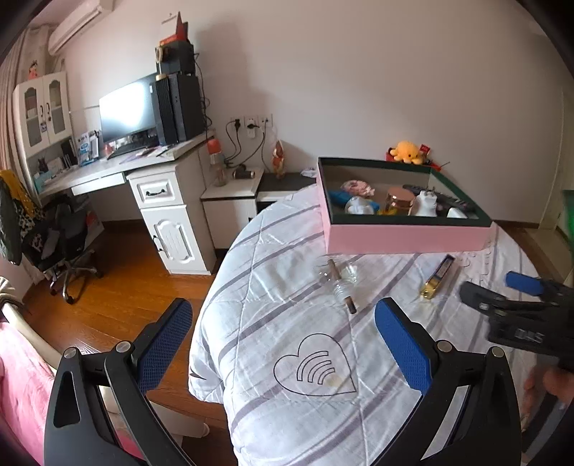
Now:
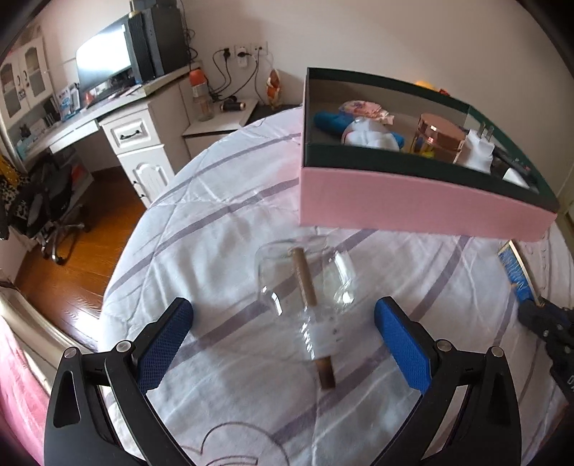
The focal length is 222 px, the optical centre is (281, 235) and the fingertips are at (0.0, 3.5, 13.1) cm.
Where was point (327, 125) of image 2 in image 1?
[334, 200]
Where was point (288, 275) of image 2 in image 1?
[327, 273]
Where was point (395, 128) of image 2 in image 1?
[375, 197]
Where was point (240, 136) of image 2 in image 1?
[281, 206]
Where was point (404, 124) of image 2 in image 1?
[381, 192]
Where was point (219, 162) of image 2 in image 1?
[274, 222]
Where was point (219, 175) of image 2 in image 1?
[277, 230]
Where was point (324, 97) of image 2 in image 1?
[331, 178]
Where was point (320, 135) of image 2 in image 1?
[334, 207]
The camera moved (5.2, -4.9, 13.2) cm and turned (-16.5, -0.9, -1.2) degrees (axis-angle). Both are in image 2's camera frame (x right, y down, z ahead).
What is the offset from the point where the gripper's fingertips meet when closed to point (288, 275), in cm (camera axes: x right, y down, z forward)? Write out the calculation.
Match in image 1: (327, 273)
Lens distortion: small
Without the rotation = (327, 273) rotated by (16.5, 0.9, 1.2) degrees = (330, 210)
Parallax in y = 210 - 275 = -65 px
Pixels from centre = 210 - 235 = -25 px
Depth = (focal length * move down - pixels from centre * move ahead) / parallax = (222 * (-4.9) - (-25) * 13.2) / (-65) = (-1087.8 - (-330)) / (-65) = -757.8 / (-65) = 11.7 cm
Right of the camera = (x - centre x) * depth / focal length = (288 - 281) * 11.7 / 222 = 0.4 cm
Down from the camera = (y - centre y) * depth / focal length = (275 - 235) * 11.7 / 222 = 2.1 cm
Offset = (right, down, depth) - fingertips = (0.4, 2.1, 11.7) - (0.0, 3.5, 13.1) = (0.4, -1.4, -1.4) cm
Is that point where the fingertips would close? maybe
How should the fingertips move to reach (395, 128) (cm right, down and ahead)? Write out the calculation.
Match in image 1: (375, 197)
Lens distortion: too large to triangulate
Depth ~ 22.2 cm
Right of the camera ~ 14.0 cm
Down from the camera ~ -13.2 cm
Offset = (right, down, depth) - fingertips = (14.0, -13.2, 22.2) - (0.0, 3.5, 13.1) = (14.0, -16.7, 9.1) cm
Is that point where the fingertips would close? no
